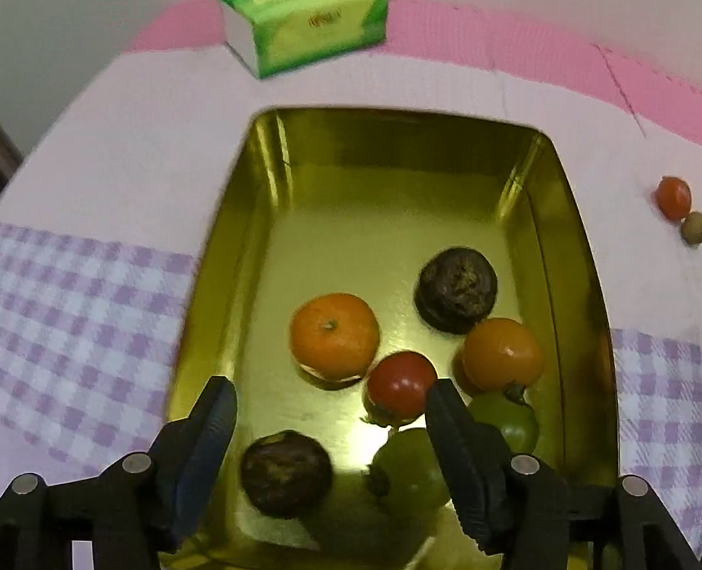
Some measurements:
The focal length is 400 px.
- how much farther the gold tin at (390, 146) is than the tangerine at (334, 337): 0.066 metres
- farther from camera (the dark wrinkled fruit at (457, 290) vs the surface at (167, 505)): the dark wrinkled fruit at (457, 290)
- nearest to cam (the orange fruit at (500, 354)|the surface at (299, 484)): the surface at (299, 484)
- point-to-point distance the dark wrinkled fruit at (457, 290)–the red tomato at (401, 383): 0.053 metres
